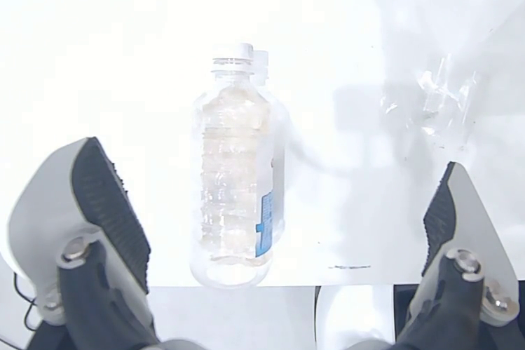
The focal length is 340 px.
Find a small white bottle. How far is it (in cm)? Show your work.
Position in the image: (233, 118)
Edge pixels: (231, 286), (235, 45)
Span in pixels = √((235 − 231)² + (286 − 45)²) = 241 px
Real span ≈ 16.5 cm
Distance = focal length × real span ÷ span in pixels = 340 × 16.5 ÷ 241 = 23.3 cm
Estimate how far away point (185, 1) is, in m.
0.274
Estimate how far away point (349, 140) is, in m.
0.282
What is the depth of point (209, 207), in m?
0.224
